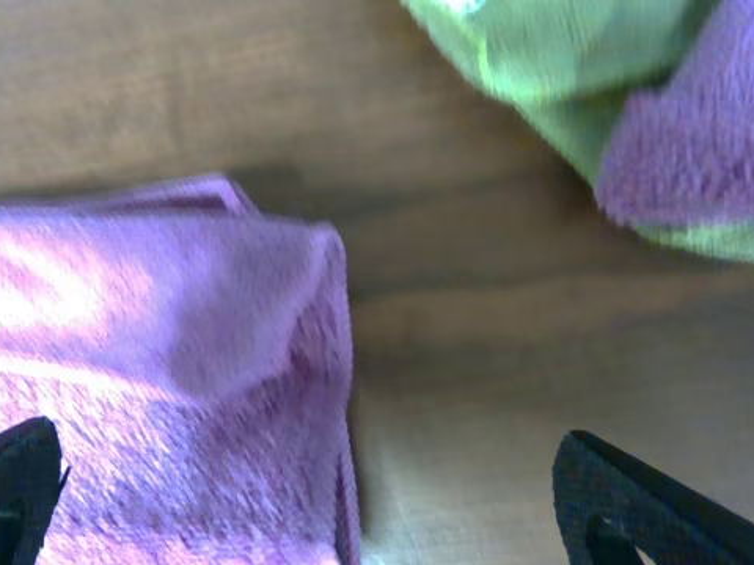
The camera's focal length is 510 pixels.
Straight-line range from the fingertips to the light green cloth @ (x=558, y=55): 0.126m.
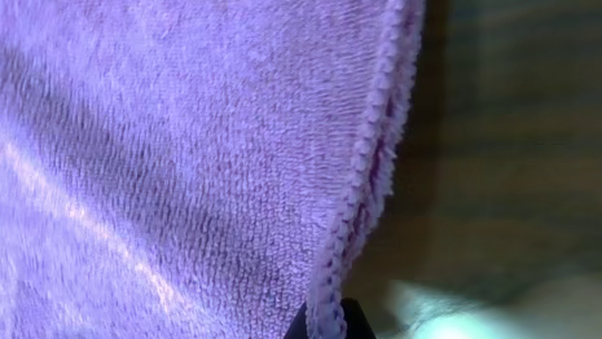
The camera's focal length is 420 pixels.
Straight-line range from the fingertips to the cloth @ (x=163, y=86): 0.080m.
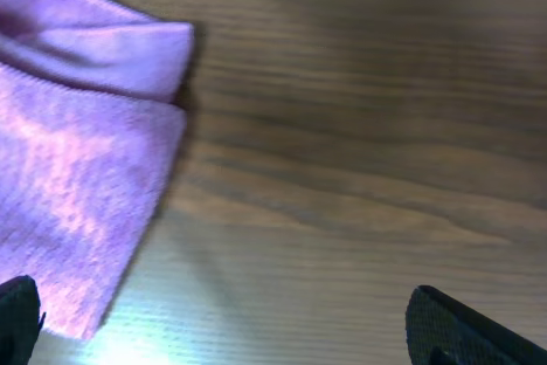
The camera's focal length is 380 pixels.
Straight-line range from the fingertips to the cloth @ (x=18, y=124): 0.139m.
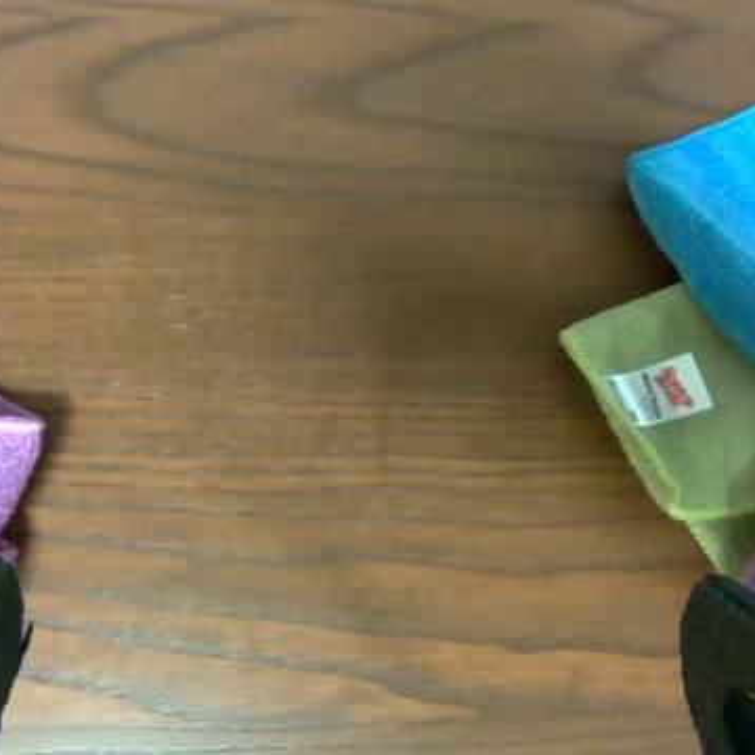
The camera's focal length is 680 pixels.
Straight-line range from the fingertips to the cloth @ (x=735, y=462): 0.201m.
